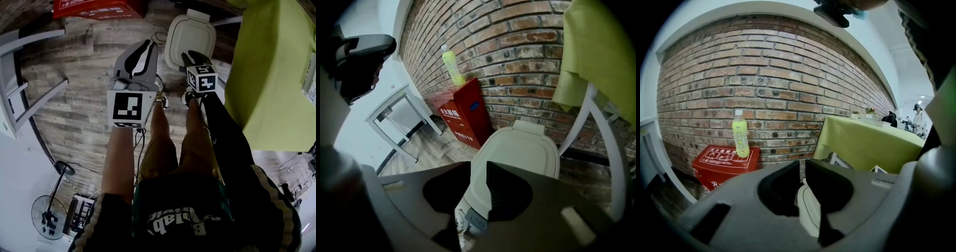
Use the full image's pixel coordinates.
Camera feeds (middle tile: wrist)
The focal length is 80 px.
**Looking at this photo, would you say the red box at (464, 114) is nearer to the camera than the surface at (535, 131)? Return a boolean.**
False

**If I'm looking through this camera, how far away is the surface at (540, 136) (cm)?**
I'd estimate 18.2cm.

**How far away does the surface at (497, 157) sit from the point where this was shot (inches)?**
Close to 7.5in.

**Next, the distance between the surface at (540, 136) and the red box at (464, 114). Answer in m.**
About 0.341m apart.

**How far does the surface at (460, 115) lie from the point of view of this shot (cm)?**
I'd estimate 41.5cm.

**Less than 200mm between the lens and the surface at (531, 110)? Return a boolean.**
False

